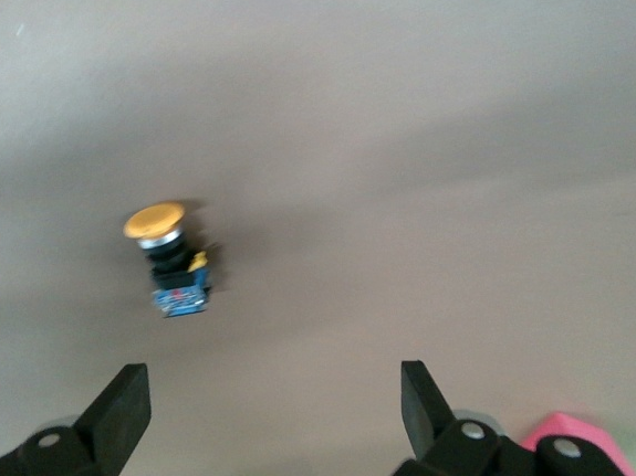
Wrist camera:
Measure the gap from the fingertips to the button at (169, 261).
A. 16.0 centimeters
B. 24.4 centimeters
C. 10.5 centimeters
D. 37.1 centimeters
A
